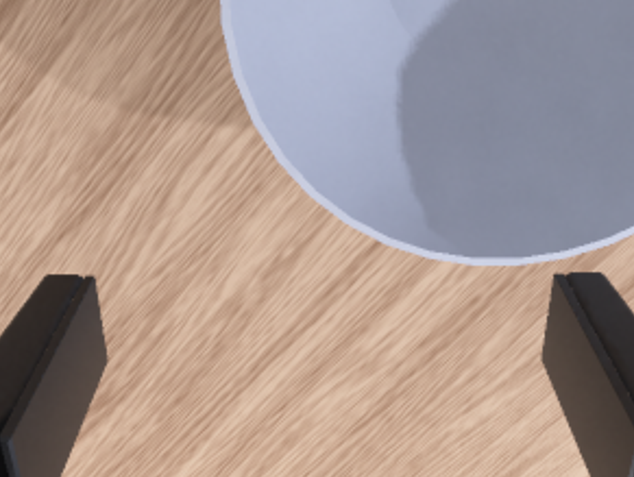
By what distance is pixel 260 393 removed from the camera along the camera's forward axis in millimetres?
401

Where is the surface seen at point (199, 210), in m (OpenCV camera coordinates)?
(-0.053, -0.013, 0.351)

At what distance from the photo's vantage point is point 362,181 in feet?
0.957

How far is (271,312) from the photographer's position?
0.378 meters

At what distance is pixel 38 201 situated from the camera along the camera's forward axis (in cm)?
34.9

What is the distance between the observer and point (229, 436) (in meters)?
0.415

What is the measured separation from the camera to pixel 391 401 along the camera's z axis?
405mm

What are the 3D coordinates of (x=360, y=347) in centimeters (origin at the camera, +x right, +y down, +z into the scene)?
(2.2, 5.4, 38.8)

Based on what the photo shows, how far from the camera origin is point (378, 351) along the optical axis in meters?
0.389

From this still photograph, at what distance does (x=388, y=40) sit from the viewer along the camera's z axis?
308 millimetres

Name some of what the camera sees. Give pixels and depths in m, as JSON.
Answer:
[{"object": "bowl", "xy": [526, 5], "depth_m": 0.304}]
